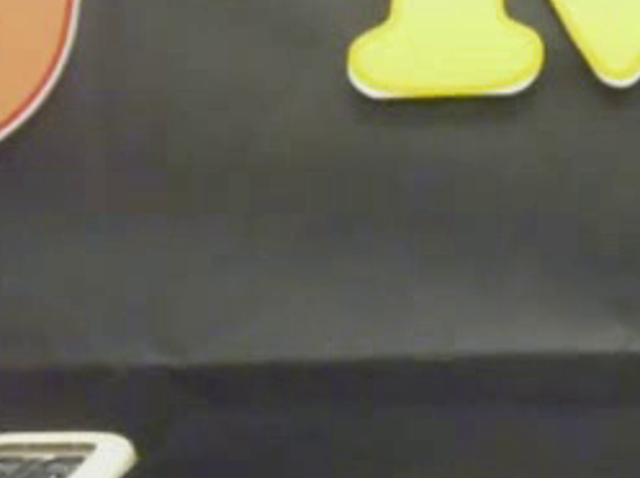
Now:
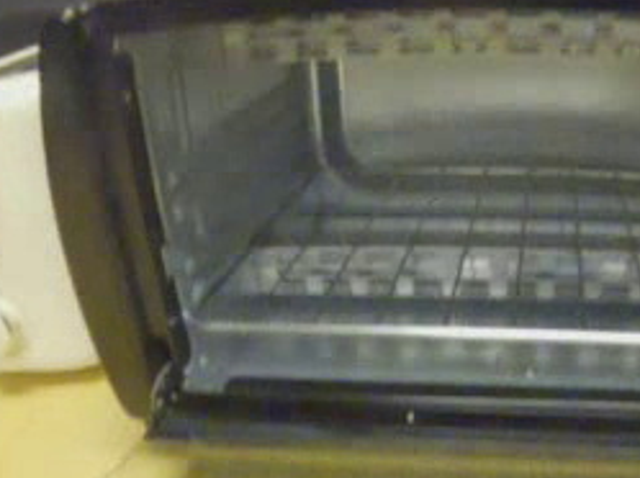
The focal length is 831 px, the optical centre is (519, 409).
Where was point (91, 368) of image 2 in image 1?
out of view
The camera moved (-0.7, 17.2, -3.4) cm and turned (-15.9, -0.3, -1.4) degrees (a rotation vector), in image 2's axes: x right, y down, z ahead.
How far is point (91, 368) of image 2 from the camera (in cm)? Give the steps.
Same point in image 1: out of view, so can't triangulate
Depth ≈ 37.1 cm
